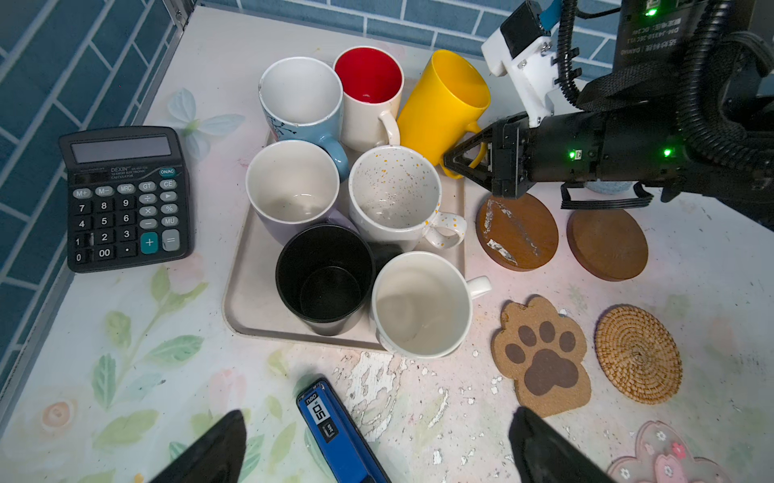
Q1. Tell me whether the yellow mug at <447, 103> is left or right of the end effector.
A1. Right

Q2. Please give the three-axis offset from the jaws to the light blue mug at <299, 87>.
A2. 8.4 cm to the left, then 11.6 cm up, then 29.7 cm forward

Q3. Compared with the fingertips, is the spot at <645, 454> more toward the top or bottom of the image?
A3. Bottom

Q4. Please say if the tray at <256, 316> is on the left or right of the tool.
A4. Left

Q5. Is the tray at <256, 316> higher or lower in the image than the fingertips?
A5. Higher

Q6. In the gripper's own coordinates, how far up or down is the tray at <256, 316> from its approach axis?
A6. 9.7 cm down

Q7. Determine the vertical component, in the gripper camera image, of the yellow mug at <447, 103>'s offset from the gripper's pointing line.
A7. 10.0 cm up

